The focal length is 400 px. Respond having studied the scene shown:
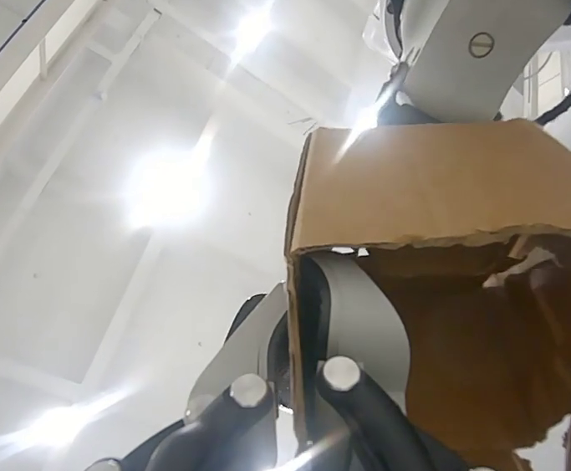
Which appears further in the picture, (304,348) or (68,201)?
(68,201)

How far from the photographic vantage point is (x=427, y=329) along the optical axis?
0.172m

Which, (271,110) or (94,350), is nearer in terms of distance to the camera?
(94,350)

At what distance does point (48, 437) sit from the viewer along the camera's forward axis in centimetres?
336.9

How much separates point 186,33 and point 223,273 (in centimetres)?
254.6

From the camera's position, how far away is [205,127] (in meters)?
4.244

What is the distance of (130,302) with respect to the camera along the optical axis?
3777 millimetres

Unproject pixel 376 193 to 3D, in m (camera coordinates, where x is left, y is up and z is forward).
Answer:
(-0.027, 0.012, 0.117)

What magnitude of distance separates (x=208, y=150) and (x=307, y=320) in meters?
4.279

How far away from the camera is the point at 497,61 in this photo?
15.0 cm

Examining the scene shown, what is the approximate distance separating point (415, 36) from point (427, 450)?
0.523 ft

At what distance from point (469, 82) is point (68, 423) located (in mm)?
4263

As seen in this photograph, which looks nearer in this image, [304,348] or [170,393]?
[304,348]

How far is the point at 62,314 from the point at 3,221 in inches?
39.93

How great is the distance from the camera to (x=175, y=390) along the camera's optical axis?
375.3cm

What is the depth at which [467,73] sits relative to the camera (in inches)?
6.05

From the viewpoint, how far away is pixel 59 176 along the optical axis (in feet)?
12.504

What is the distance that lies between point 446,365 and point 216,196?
4.078 metres

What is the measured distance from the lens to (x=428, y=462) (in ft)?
0.211

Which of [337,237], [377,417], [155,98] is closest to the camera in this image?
[377,417]

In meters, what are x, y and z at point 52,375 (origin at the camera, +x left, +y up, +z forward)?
(2.117, -1.273, 3.497)

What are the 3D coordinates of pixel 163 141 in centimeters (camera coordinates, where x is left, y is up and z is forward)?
(117.8, 93.7, 411.5)

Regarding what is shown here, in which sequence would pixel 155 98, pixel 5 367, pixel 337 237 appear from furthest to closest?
pixel 155 98, pixel 5 367, pixel 337 237
